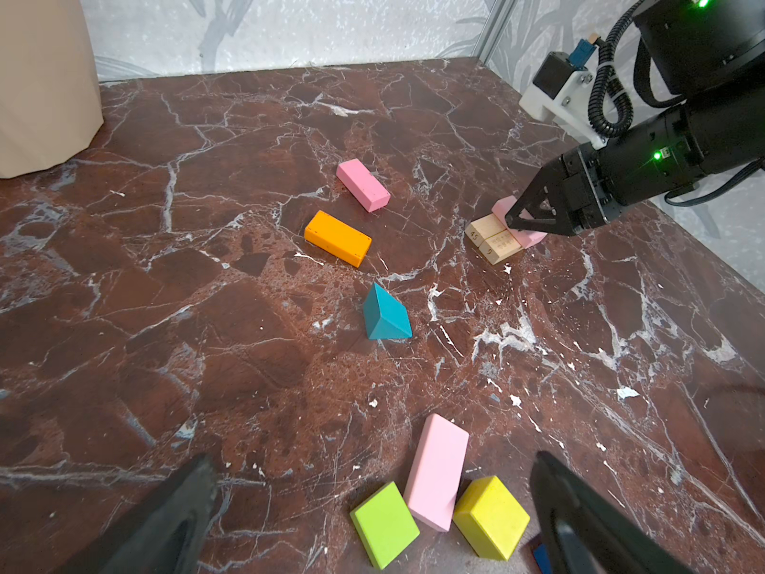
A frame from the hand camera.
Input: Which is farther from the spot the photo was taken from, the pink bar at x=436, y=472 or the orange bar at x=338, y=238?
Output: orange bar
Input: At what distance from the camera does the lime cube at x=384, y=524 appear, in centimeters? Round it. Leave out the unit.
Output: 19
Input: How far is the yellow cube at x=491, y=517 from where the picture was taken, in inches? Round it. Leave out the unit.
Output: 8
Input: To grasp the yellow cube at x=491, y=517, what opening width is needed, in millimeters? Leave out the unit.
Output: 40
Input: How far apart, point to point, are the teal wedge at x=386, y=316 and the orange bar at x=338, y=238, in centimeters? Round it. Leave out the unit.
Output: 9
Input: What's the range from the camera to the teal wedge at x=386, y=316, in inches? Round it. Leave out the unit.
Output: 10
